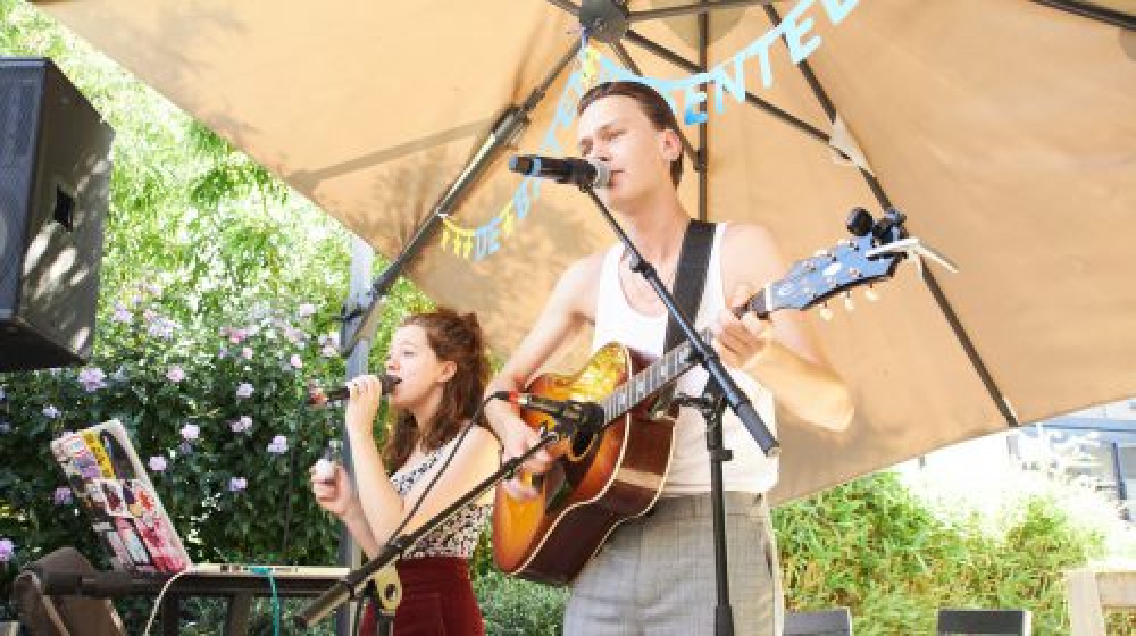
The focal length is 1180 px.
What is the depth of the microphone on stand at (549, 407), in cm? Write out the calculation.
Opposite edges: (490, 397), (602, 414)
Actual span ≈ 22.2 cm
Span in pixels = √((602 - 490)² + (414 - 397)²) = 113 px
Depth = focal length × actual span / span in pixels = 1180 × 22.2 / 113 = 231.8 cm
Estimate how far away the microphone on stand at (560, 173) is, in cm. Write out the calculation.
Opposite edges: (508, 163), (610, 176)
Actual span ≈ 19.9 cm
Span in pixels = √((610 - 508)² + (176 - 163)²) = 103 px
Depth = focal length × actual span / span in pixels = 1180 × 19.9 / 103 = 228.0 cm
